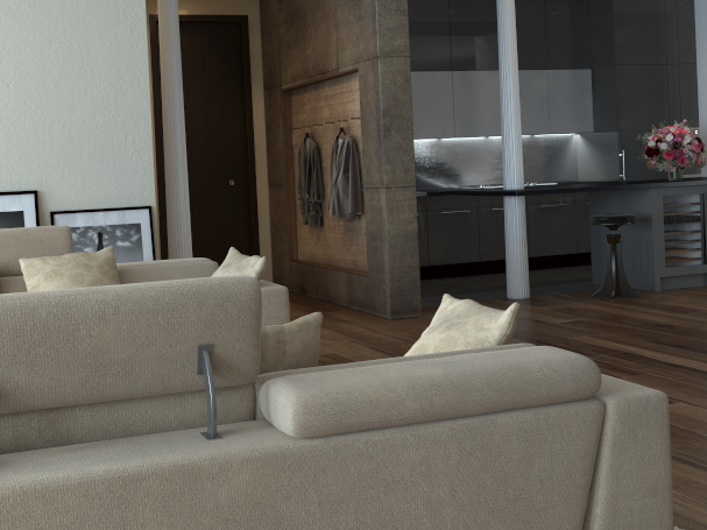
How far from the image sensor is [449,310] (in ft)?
11.0

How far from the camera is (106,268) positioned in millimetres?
5526

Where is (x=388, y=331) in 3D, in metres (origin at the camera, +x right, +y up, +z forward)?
(0.25, -0.47, 7.51)

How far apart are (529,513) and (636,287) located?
7087 millimetres

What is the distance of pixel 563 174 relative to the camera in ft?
39.9

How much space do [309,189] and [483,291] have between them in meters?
1.86

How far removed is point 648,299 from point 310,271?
3011 millimetres

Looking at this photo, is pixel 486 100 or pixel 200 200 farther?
pixel 486 100

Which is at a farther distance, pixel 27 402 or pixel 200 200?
pixel 200 200

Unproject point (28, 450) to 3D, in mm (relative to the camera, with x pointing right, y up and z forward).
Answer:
(-732, -417, 2331)

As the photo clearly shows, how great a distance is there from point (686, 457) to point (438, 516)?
2.05m

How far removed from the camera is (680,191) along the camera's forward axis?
9.09 metres

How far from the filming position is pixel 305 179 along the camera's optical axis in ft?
32.2

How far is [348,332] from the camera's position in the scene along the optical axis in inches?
296

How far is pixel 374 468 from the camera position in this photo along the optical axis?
2.35 m

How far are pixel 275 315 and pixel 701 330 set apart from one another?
3182 mm

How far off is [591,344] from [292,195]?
4273 millimetres

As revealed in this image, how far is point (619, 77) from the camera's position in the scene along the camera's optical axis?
37.5 ft

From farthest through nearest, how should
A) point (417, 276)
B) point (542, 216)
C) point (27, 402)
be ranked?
point (542, 216) > point (417, 276) > point (27, 402)

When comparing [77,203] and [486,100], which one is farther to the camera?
[486,100]

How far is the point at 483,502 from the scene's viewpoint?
247 centimetres

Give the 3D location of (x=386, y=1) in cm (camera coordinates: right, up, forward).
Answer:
(25, 202, 785)

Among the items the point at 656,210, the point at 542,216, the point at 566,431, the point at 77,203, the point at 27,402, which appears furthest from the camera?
the point at 542,216
